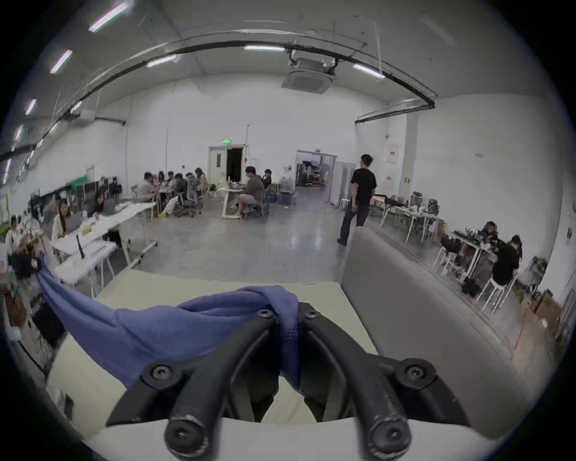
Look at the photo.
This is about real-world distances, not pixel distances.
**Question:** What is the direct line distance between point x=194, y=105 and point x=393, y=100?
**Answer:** Around 8.37 meters.

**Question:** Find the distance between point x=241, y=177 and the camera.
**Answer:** About 6.28 meters.

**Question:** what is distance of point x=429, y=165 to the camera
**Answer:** Somewhere near 4.72 meters.

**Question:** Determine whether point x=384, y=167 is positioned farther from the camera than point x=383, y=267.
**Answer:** Yes

